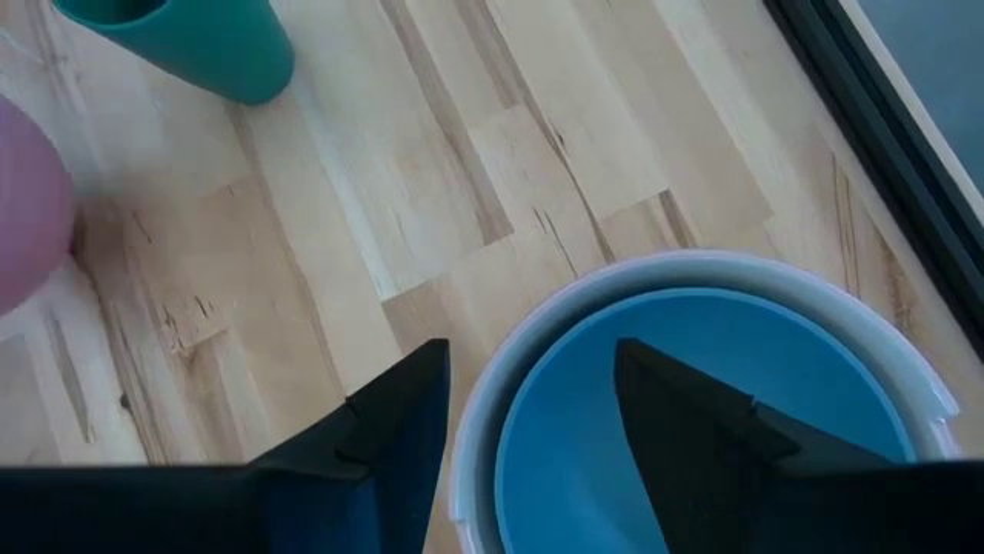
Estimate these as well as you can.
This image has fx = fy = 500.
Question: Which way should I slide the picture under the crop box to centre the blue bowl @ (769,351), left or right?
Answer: left

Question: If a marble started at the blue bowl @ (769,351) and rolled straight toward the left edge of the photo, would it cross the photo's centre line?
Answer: yes

